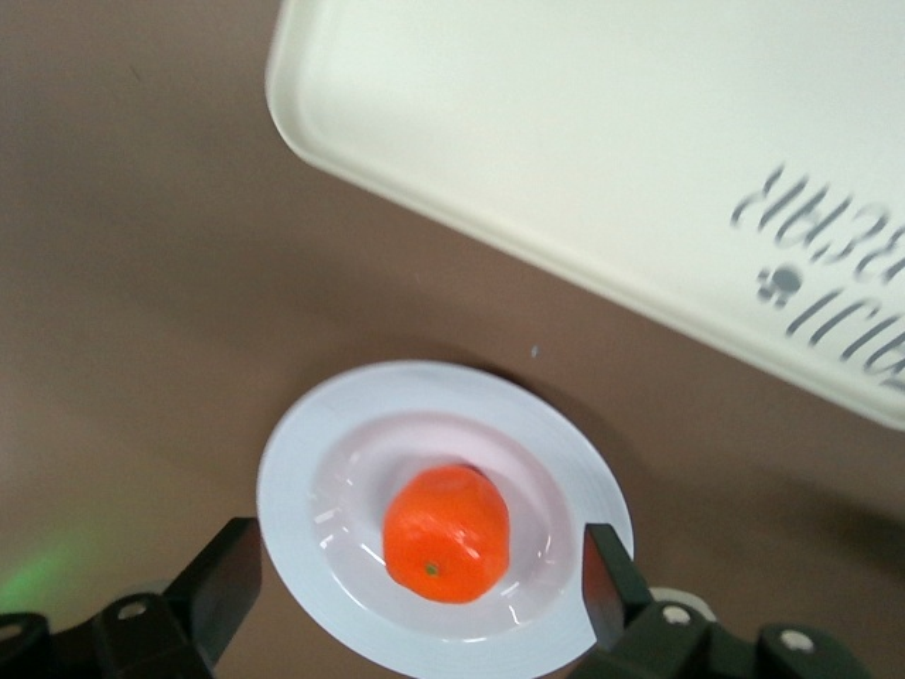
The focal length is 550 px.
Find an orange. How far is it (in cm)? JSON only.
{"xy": [447, 519], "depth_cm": 27.8}
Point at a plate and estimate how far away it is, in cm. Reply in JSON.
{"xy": [382, 423], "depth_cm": 30.8}
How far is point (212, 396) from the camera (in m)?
0.350
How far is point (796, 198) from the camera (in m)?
0.242
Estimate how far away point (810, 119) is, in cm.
23.1
